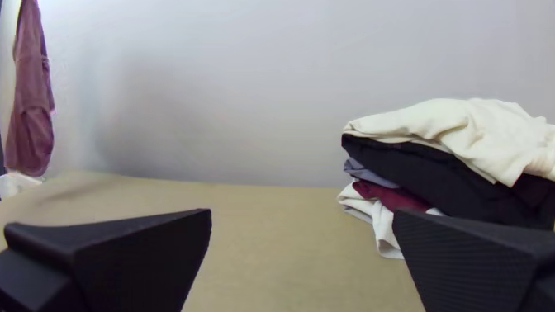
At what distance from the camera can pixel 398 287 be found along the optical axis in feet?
0.852

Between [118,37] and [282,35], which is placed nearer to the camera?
[282,35]

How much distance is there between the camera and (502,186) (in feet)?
0.658

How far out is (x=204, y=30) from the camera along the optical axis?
64.2 cm

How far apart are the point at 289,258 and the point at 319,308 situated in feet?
0.317

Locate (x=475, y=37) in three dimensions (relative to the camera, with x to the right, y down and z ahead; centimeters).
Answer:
(43.9, -26.7, 48.2)

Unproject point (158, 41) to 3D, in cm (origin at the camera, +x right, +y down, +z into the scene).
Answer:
(-33.0, -30.5, 68.1)

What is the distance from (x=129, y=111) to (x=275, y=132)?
462 millimetres

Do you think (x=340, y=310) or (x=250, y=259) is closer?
(x=340, y=310)

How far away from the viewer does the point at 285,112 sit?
64.9 cm

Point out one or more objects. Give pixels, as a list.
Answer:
- shirt [31, 91]

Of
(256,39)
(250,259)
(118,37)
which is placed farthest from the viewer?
(118,37)

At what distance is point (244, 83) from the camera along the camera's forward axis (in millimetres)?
654

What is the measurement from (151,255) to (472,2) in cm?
71.5

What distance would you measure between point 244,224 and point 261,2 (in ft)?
1.595

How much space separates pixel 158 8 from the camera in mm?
653

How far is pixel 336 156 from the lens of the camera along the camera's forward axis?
64.3 cm

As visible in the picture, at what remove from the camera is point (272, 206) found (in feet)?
1.648
